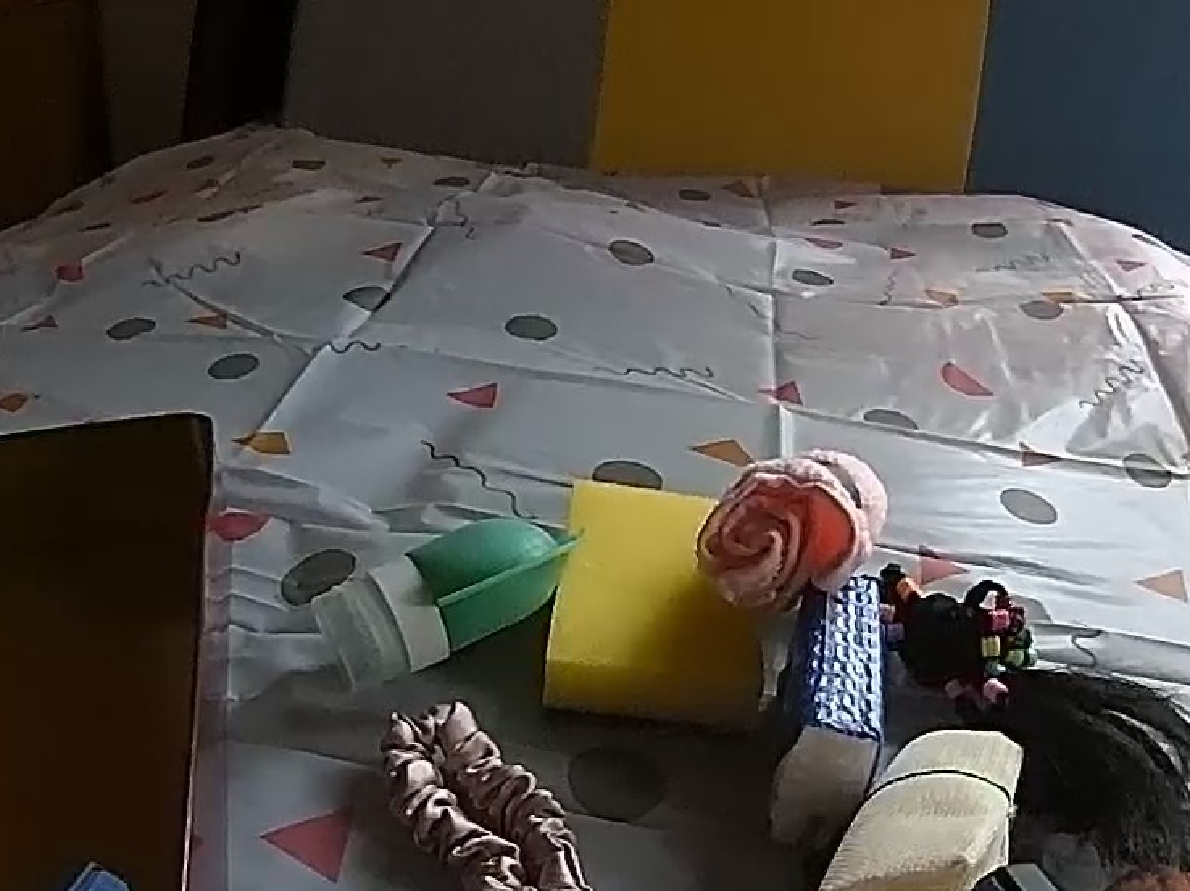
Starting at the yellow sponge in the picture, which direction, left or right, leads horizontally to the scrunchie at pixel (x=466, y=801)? Left.
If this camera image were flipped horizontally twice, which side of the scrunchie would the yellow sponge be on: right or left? Right.
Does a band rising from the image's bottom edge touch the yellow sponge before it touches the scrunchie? No.
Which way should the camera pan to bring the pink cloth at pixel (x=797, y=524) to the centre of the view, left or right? Right.
